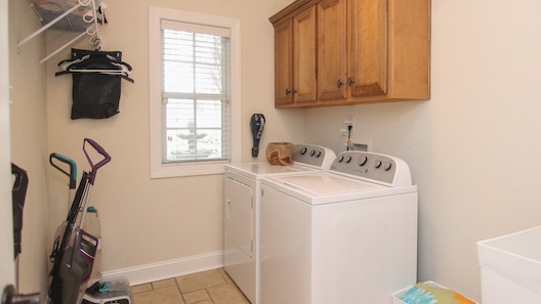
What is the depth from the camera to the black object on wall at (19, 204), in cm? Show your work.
Edge pixels: (14, 163), (17, 257)
True size across the view ≈ 34.7 cm
Apparent size = sqrt((17 - 14)^2 + (257 - 163)^2) = 94 px
Focal length ≈ 340 px
Distance = focal length * true size / apparent size = 340 * 34.7 / 94 = 125.5 cm
